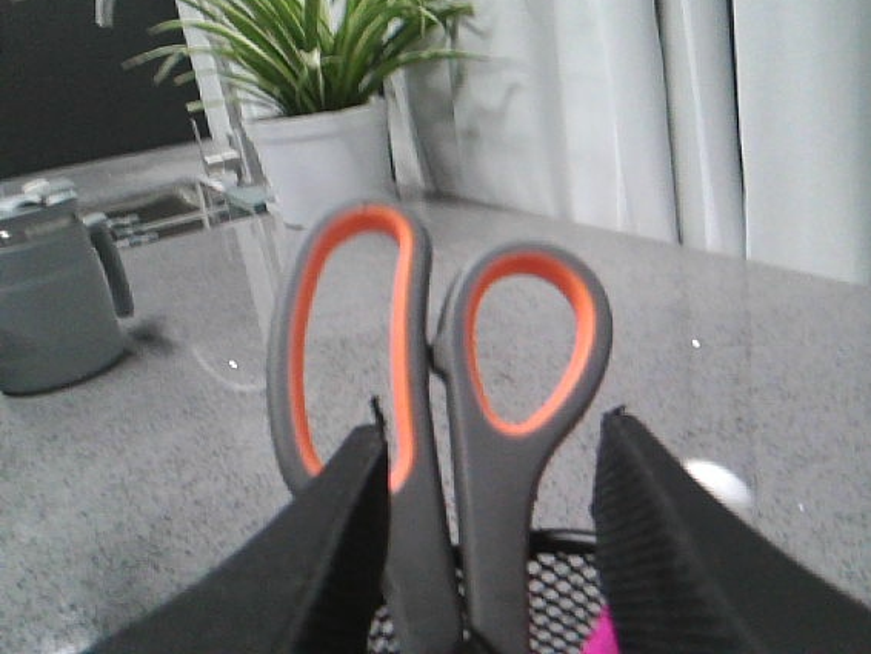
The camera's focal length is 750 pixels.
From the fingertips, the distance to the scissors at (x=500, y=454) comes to 2.5 cm.
